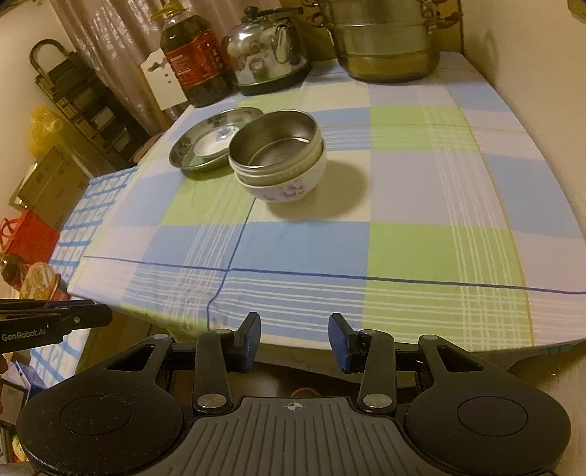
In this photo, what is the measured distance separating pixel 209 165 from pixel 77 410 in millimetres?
480

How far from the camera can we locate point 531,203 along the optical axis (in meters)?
0.268

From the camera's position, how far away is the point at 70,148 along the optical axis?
5.074 feet

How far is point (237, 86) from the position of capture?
27.98 inches

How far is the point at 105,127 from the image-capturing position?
1914mm

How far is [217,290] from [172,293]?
0.073 metres

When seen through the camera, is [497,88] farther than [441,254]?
Yes

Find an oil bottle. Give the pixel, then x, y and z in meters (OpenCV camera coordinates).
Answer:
(194,62), at (-0.274, -0.495, 0.646)

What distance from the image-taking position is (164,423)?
0.045m

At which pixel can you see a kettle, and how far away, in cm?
(266, 56), 60.9 cm

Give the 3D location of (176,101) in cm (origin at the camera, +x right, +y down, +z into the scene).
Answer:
(-75.1, -89.3, 156.8)

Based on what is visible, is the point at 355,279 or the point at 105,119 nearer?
the point at 355,279

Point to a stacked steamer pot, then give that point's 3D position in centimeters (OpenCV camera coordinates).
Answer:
(385, 36), at (18.8, -41.6, 44.7)

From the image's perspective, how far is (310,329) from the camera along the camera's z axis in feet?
0.886

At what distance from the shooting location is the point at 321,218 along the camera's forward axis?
1.167 feet

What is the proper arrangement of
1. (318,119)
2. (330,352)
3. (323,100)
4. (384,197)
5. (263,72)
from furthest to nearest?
(263,72)
(323,100)
(318,119)
(384,197)
(330,352)

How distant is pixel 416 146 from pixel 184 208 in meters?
0.397

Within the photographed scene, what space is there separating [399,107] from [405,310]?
0.402m

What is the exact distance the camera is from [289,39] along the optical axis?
0.545 m

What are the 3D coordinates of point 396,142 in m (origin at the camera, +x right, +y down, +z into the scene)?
(0.163, -0.152, 0.409)
